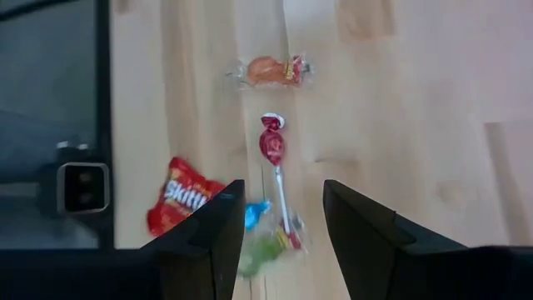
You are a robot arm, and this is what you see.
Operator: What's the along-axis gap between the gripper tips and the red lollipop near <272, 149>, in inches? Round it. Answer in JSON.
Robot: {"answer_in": 4}
